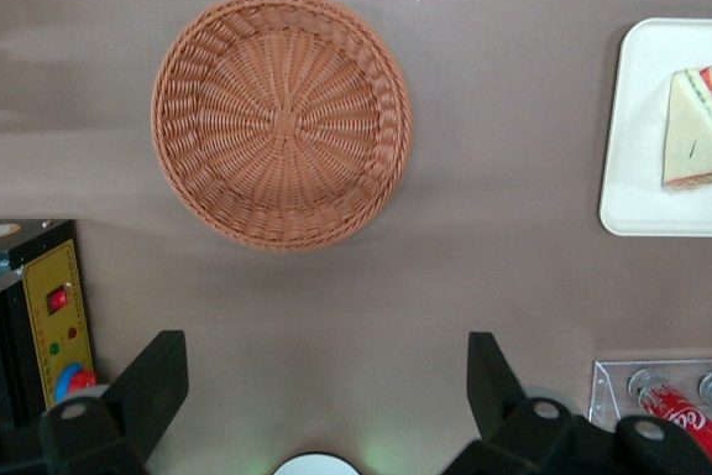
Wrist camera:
[request] Is the gap between the fingertips and the round reddish-brown basket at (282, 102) smaller than 40 inches?
[reply] Yes.
